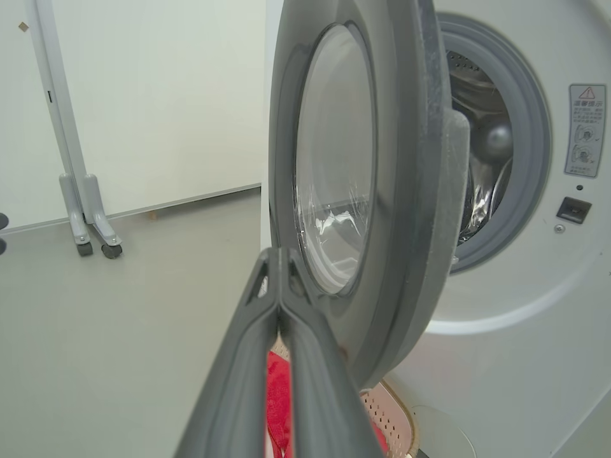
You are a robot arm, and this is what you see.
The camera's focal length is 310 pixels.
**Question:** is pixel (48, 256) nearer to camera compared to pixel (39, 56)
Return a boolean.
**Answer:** false

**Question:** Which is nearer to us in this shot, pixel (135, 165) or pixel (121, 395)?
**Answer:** pixel (121, 395)

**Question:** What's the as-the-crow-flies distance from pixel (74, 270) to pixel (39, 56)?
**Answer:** 26.8 inches

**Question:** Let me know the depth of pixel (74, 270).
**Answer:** 39.5 inches

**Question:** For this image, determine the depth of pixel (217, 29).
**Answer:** 42.9 inches

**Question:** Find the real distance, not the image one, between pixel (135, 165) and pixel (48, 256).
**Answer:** 19.0 inches

